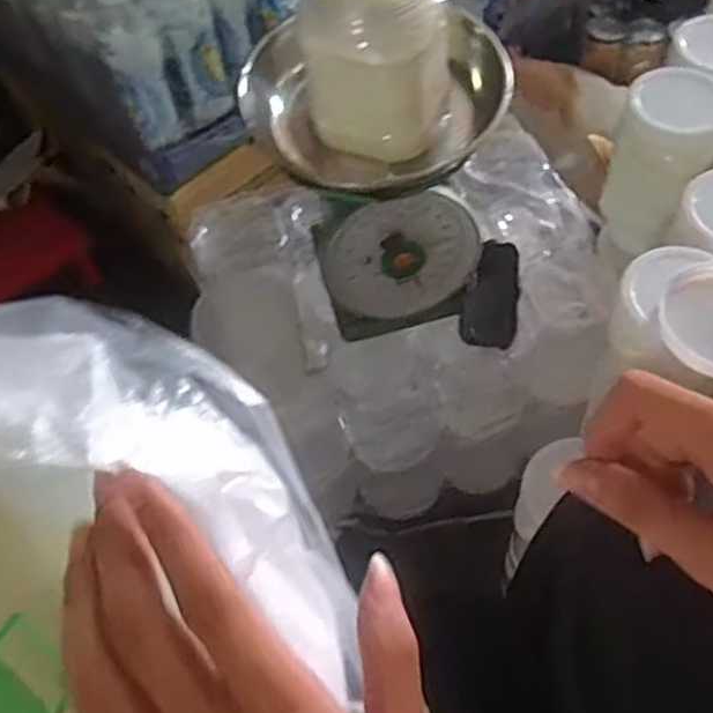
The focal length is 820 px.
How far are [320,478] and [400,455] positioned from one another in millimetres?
121

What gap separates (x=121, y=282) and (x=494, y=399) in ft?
2.014

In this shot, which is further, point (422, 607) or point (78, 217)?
point (78, 217)

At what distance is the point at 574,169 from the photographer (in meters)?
1.142

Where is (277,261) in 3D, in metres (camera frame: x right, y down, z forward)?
(-0.079, -0.098, 0.849)

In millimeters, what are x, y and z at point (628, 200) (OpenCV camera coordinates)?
(256, -147, 747)

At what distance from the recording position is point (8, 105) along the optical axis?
48.33 inches

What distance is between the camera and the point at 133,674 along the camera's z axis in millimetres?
263

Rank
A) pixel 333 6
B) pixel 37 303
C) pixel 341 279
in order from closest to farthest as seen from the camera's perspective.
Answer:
pixel 37 303, pixel 333 6, pixel 341 279

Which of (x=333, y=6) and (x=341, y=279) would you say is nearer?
(x=333, y=6)

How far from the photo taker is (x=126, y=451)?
11.40 inches

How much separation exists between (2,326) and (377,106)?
0.322 m

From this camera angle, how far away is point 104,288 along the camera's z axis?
118.0 cm

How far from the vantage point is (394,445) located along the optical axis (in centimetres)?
83.0

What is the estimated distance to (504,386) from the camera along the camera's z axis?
2.689 ft

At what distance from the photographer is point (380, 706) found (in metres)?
0.277

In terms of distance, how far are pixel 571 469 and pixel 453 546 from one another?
0.413 meters

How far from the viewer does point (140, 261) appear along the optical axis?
1.187m

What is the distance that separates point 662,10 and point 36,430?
1.103 meters

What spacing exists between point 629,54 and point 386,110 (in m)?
0.744

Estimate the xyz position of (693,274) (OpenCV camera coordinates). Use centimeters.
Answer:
(24.6, -6.0, 57.4)

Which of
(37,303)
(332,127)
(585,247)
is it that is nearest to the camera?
(37,303)
